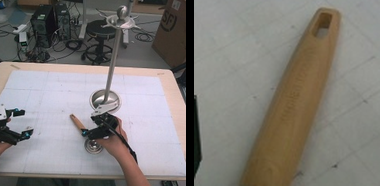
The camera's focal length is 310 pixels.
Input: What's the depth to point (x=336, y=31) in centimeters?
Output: 18.4
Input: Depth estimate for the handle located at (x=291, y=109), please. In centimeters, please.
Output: 14.7
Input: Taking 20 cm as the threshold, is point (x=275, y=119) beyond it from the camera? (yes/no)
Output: no
